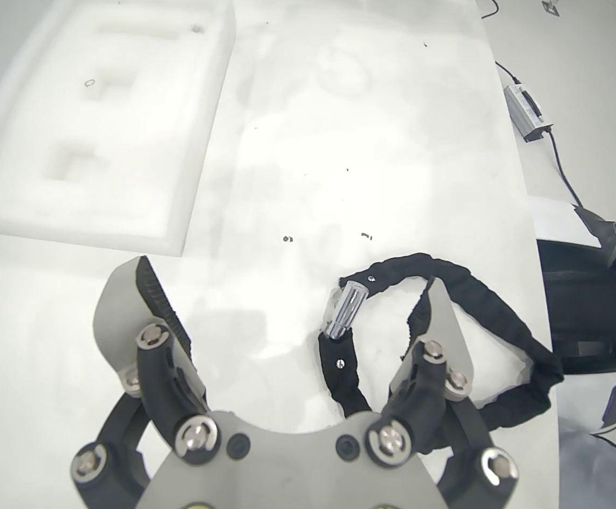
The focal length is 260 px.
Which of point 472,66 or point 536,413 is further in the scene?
point 472,66

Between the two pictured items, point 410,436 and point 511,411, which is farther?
point 511,411

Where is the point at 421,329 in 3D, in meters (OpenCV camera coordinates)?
(0.045, 0.030, 0.101)

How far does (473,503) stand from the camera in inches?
2.16

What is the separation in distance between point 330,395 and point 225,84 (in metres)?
0.35

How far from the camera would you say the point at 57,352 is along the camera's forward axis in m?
0.19

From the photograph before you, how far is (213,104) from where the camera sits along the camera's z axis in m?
0.28

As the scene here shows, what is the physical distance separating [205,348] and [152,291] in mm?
137

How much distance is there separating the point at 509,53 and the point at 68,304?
2.10 metres

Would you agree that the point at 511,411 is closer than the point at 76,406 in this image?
No

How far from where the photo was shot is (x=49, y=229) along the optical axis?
188mm

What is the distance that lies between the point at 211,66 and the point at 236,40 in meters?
0.10

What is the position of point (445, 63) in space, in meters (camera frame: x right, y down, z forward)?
(0.194, -0.270, 0.364)

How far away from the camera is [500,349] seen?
0.25 m

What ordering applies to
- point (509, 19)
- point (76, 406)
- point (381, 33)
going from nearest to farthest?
point (76, 406)
point (381, 33)
point (509, 19)

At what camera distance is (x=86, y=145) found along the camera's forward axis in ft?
0.71

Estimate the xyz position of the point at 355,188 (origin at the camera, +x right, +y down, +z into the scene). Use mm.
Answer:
(51, -71, 283)

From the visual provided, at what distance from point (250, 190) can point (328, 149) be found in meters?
0.10

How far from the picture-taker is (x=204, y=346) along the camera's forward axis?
0.21 metres

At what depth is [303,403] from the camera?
8.36 inches

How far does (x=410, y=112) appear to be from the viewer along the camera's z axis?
1.073 feet

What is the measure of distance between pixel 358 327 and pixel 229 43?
353 millimetres

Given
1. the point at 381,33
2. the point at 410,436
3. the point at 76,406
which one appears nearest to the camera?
the point at 410,436
